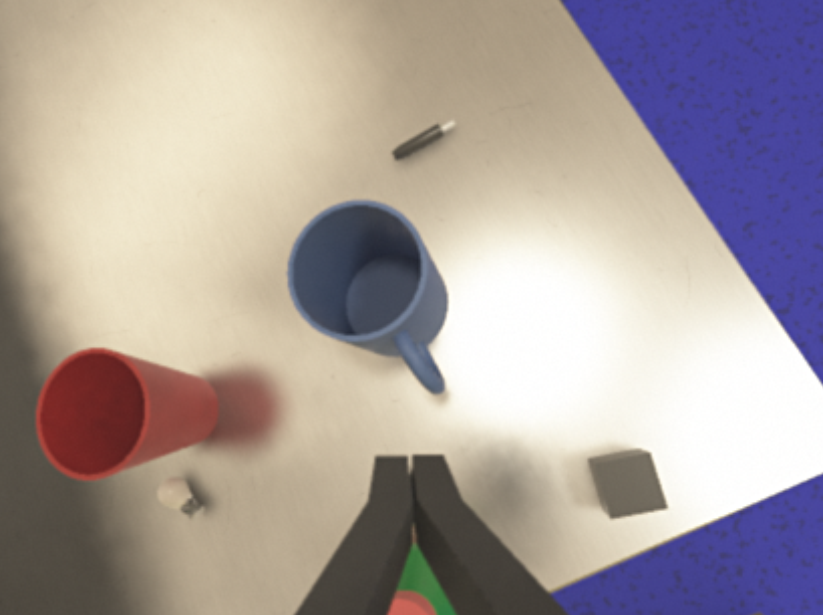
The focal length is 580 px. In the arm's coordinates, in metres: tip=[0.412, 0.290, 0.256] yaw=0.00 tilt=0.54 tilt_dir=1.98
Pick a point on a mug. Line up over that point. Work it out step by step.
Mug: at (371, 284)
Spot straight below the gripper: (469, 430)
Gap right in the picture ≈ -0.066 m
Gap up in the picture ≈ 0.103 m
Picture right, in the arm's axes = (cos(yaw), sin(yaw)) = (cos(0.00), sin(0.00)) = (1.000, 0.000)
Picture up, in the arm's axes = (-sin(yaw), cos(yaw)) = (0.000, 1.000)
Move = gap right * picture right + gap up * picture up = -0.066 * (1.000, 0.000) + 0.103 * (0.000, 1.000) = (-0.066, 0.103) m
Target = tip + move = (0.412, 0.290) + (-0.066, 0.103) = (0.346, 0.393) m
Length of the move = sqrt((-0.066)^2 + 0.103^2) = 0.122 m
Already lined up (within 0.02 m)? 0.122 >= 0.02, so no
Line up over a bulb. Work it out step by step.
Bulb: at (180, 497)
Spot straight below the gripper: (469, 430)
Gap right in the picture ≈ -0.204 m
Gap up in the picture ≈ -0.046 m
Picture right, in the arm's axes = (cos(yaw), sin(yaw)) = (cos(0.00), sin(0.00)) = (1.000, 0.000)
Picture up, in the arm's axes = (-sin(yaw), cos(yaw)) = (0.000, 1.000)
Move = gap right * picture right + gap up * picture up = -0.204 * (1.000, 0.000) + (-0.046) * (0.000, 1.000) = (-0.204, -0.046) m
Target = tip + move = (0.412, 0.290) + (-0.204, -0.046) = (0.208, 0.244) m
Length of the move = sqrt((-0.204)^2 + (-0.046)^2) = 0.209 m
Already lined up (within 0.02 m)? 0.209 >= 0.02, so no
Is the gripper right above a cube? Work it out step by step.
Cube: at (628, 483)
Spot straight below the gripper: (469, 430)
Gap right in the picture ≈ 0.091 m
Gap up in the picture ≈ -0.029 m
Picture right, in the arm's axes = (cos(yaw), sin(yaw)) = (cos(0.00), sin(0.00)) = (1.000, 0.000)
Picture up, in the arm's axes = (-sin(yaw), cos(yaw)) = (0.000, 1.000)
Move = gap right * picture right + gap up * picture up = 0.091 * (1.000, 0.000) + (-0.029) * (0.000, 1.000) = (0.091, -0.029) m
Target = tip + move = (0.412, 0.290) + (0.091, -0.029) = (0.503, 0.261) m
Length of the move = sqrt(0.091^2 + (-0.029)^2) = 0.096 m
Lined up (within 0.02 m)? 0.096 >= 0.02, so no
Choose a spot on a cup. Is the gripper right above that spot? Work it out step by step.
Cup: at (111, 413)
Spot straight below the gripper: (469, 430)
Gap right in the picture ≈ -0.240 m
Gap up in the picture ≈ 0.014 m
Picture right, in the arm's axes = (cos(yaw), sin(yaw)) = (cos(0.00), sin(0.00)) = (1.000, 0.000)
Picture up, in the arm's axes = (-sin(yaw), cos(yaw)) = (0.000, 1.000)
Move = gap right * picture right + gap up * picture up = -0.240 * (1.000, 0.000) + 0.014 * (0.000, 1.000) = (-0.240, 0.014) m
Target = tip + move = (0.412, 0.290) + (-0.240, 0.014) = (0.172, 0.304) m
Length of the move = sqrt((-0.240)^2 + 0.014^2) = 0.240 m
Lined up (within 0.02 m)? 0.240 >= 0.02, so no
